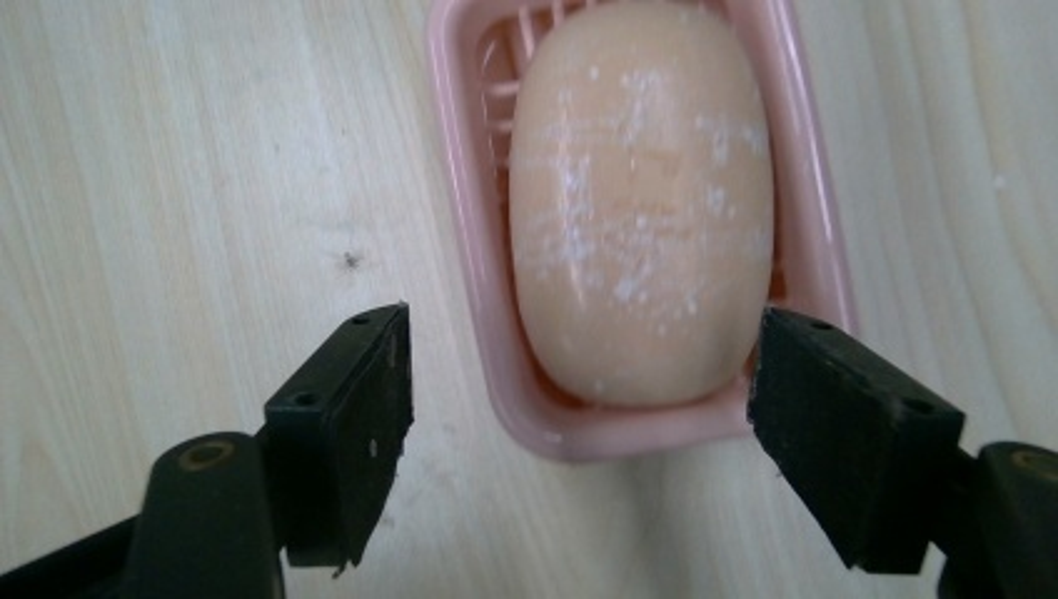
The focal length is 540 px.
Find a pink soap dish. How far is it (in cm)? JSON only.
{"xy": [487, 31], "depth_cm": 13.0}
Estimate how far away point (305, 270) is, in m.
0.165
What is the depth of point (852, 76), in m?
0.152
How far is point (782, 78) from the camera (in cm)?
12.8
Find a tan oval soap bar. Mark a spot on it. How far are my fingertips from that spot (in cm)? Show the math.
Where the fingertips would meet: pixel (571, 330), depth: about 11.2 cm
Tan oval soap bar: pixel (640, 158), depth: about 11.4 cm
Ahead = object depth - fingertip depth = 11.4 - 11.2 = 0.2 cm
Right of the fingertips: about 1.5 cm
Down from the fingertips: about -3.6 cm
Straight-line distance = sqrt(ahead^2 + right^2 + down^2) = sqrt(0.2^2 + 1.5^2 + (-3.6)^2) = 3.9 cm
